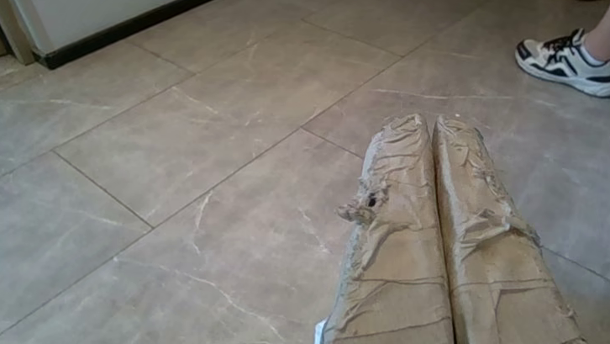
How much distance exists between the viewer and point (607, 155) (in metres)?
1.127

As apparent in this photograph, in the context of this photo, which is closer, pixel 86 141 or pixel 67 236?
pixel 67 236

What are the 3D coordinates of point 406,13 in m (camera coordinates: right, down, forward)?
(0.330, -0.515, 1.745)

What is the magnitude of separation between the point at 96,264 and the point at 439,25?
118.0 centimetres

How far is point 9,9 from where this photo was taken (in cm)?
160.5

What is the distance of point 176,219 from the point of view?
1.130 meters

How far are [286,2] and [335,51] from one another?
39.7 cm

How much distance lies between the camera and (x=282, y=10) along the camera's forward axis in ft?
6.020

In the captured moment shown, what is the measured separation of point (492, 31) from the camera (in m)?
1.605

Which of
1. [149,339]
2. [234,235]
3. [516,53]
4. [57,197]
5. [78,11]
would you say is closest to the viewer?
[149,339]

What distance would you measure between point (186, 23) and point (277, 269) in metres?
1.112

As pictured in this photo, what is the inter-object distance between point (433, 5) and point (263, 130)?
32.44 inches

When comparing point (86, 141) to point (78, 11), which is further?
point (78, 11)

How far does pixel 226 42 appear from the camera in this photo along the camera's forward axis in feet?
5.583

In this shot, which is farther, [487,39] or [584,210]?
[487,39]

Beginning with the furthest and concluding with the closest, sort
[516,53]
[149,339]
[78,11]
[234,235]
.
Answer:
1. [78,11]
2. [516,53]
3. [234,235]
4. [149,339]

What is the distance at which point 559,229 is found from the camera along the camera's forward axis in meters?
0.984

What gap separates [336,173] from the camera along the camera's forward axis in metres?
1.183

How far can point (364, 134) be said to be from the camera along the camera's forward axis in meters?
1.265

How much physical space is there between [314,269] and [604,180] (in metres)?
0.631

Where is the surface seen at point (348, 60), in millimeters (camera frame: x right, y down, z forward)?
(125, -316, 1548)

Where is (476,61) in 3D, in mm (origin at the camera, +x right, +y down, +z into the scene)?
(479, -309, 1475)

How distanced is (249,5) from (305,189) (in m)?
0.974
